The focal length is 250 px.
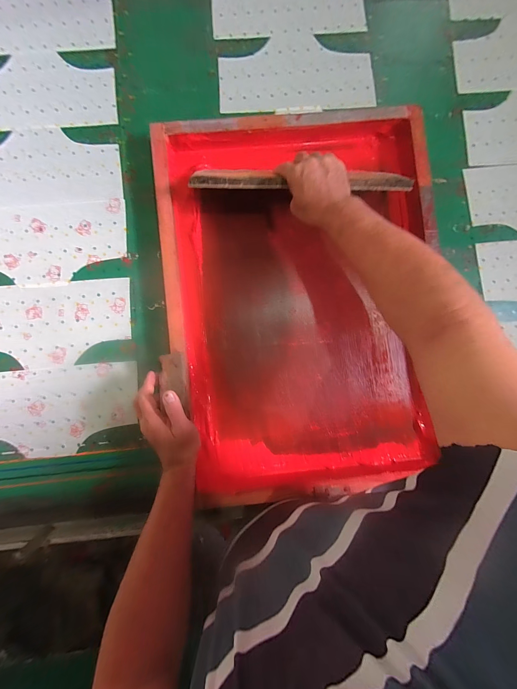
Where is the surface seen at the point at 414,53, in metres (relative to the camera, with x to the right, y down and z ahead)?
(0.339, -0.635, 0.555)

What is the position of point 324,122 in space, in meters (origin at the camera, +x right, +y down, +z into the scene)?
(0.130, -0.436, 0.500)

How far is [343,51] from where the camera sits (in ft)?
1.806

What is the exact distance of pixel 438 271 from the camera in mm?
295

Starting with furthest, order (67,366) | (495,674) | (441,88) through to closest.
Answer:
(441,88)
(67,366)
(495,674)

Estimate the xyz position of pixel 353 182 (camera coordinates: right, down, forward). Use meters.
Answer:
(0.165, -0.282, 0.444)

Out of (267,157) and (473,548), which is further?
(267,157)

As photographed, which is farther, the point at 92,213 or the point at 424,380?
the point at 92,213

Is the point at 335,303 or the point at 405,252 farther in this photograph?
the point at 335,303

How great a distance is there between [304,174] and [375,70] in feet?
1.341

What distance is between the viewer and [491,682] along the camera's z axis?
13.4 centimetres

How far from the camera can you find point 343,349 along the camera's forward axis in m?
0.508

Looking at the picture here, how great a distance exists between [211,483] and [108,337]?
0.349 meters

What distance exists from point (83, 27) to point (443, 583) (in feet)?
3.437

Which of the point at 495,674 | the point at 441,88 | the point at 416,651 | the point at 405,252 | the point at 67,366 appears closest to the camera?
the point at 495,674

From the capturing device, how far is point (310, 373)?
0.504 m

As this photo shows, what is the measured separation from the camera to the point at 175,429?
380 mm

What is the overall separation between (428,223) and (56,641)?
247.4 centimetres

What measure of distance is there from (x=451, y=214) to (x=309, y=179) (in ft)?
1.160

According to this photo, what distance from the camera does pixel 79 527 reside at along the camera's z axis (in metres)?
0.487

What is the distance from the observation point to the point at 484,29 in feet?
1.841

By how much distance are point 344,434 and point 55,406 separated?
56.5 cm

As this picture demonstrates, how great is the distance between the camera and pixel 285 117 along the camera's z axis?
49.4 cm
